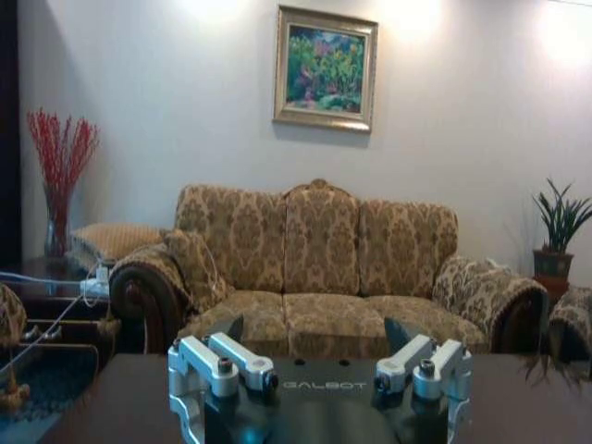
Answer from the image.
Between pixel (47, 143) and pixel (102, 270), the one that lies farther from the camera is pixel (47, 143).
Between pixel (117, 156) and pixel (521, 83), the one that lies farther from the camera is pixel (521, 83).
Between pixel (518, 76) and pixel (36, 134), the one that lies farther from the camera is pixel (518, 76).
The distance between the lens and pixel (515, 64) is 2.53 meters.
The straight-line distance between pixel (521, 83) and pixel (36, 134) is 3.68 meters.
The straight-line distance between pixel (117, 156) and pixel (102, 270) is 0.90 meters.
